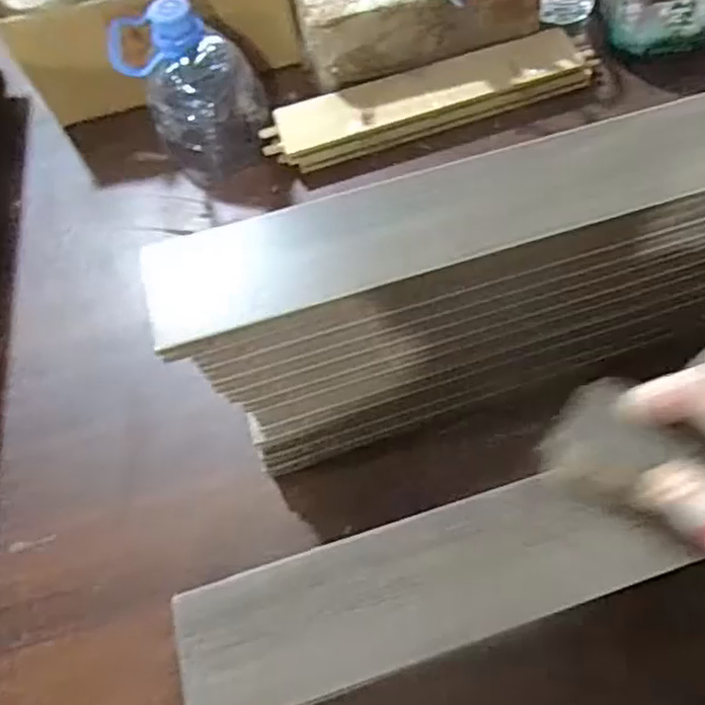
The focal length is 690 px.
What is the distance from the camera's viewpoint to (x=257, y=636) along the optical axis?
33.4 centimetres

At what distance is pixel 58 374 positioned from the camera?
1.823ft

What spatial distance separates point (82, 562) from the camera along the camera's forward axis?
1.627 feet

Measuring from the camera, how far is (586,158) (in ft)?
1.224

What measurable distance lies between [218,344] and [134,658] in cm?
23.6

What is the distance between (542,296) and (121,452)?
322 mm

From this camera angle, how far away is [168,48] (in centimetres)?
54.8

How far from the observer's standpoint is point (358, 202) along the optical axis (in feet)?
1.215

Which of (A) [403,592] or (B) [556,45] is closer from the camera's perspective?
(A) [403,592]

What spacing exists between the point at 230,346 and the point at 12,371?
0.298 metres

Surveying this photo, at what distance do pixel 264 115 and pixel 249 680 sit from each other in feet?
1.509

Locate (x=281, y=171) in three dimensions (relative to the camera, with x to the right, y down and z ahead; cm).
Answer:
(-6.2, -16.2, 60.9)

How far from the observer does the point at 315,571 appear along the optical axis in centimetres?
34.4

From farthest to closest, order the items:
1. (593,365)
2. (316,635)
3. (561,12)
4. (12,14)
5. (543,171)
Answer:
(561,12) → (12,14) → (593,365) → (543,171) → (316,635)

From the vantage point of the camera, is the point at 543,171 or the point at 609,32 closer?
the point at 543,171

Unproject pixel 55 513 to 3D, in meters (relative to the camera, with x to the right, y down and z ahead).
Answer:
(-0.201, 0.107, 0.509)

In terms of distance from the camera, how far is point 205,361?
1.174ft

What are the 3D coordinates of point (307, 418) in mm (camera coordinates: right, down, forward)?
(-27, 40, 444)

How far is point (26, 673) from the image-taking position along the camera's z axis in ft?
1.551

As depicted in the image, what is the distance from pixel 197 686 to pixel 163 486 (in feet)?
0.660

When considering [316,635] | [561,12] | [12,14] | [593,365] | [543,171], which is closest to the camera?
[316,635]

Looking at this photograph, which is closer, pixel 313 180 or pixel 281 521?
pixel 281 521

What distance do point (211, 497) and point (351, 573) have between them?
0.190 meters
